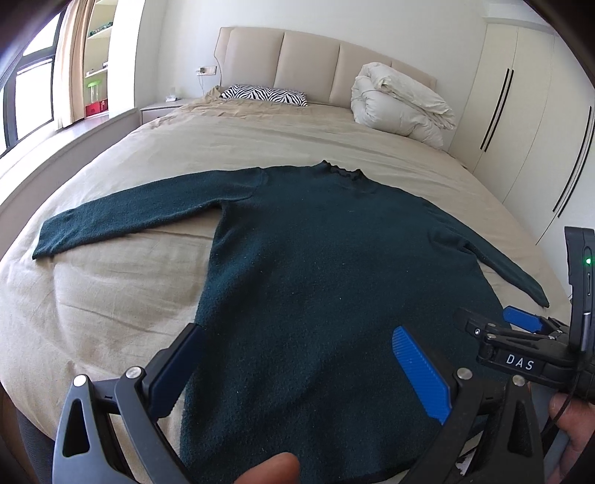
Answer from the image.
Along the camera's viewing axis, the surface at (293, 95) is 133 centimetres out.
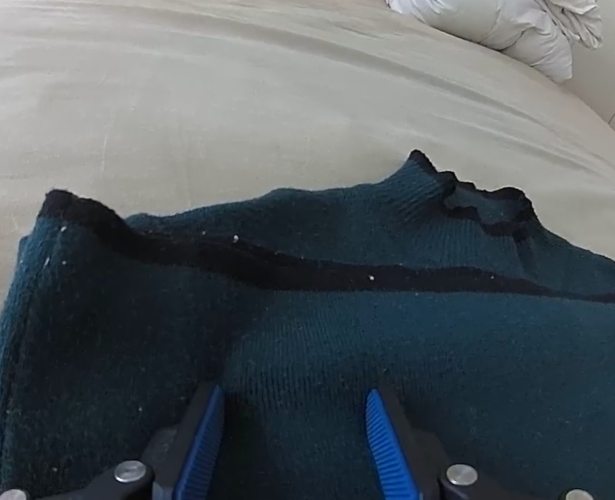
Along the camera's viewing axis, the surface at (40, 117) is 19 centimetres out.
